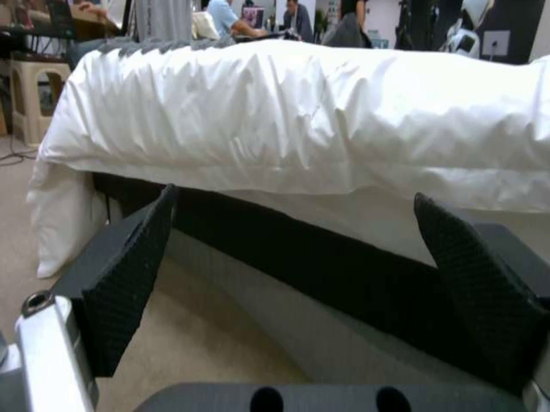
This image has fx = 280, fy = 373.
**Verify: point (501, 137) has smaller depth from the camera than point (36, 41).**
Yes.

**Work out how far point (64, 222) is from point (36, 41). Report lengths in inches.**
The distance of point (64, 222) from point (36, 41) is about 68.5 inches.

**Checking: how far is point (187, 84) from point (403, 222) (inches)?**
As the crow flies, point (187, 84) to point (403, 222) is 17.4 inches.

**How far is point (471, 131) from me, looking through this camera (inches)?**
From where the picture was taken, point (471, 131) is about 12.8 inches away.

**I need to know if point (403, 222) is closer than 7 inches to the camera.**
No.

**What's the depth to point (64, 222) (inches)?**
Measured from the camera, point (64, 222) is 33.5 inches away.

